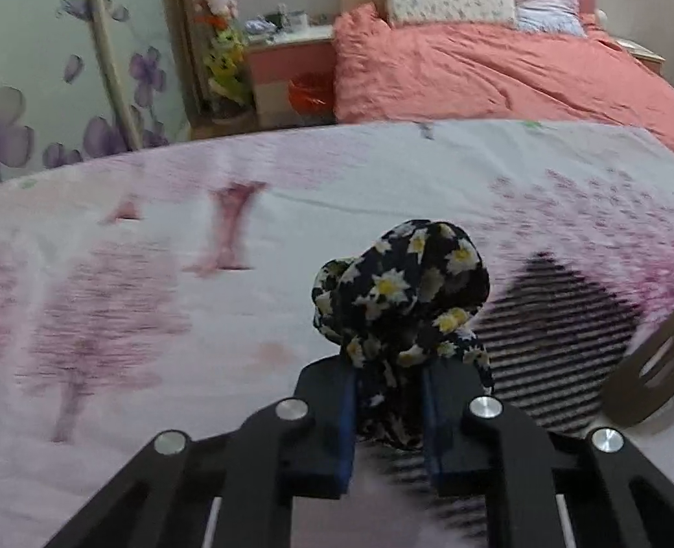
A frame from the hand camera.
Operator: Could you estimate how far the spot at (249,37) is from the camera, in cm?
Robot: That's 163.2 cm.
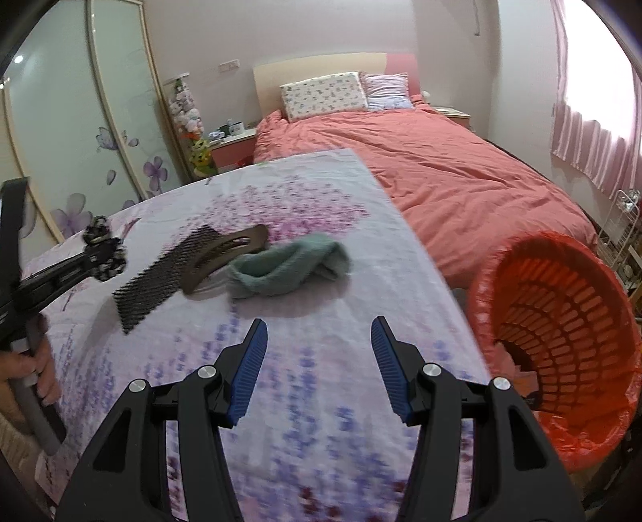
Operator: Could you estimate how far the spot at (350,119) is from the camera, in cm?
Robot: That's 155.9 cm.
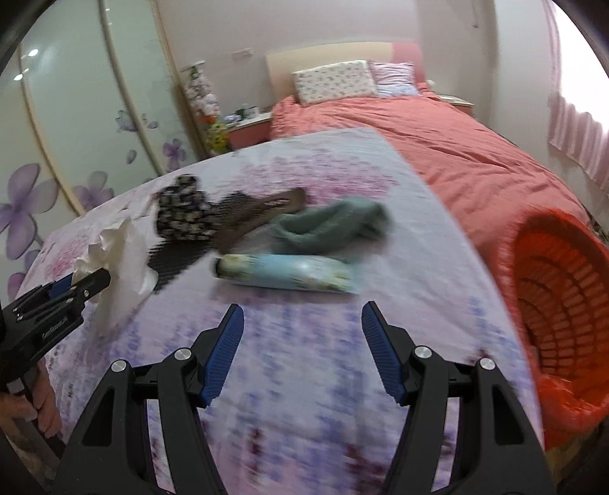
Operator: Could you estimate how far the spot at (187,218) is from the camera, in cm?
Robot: That's 21.7 cm.
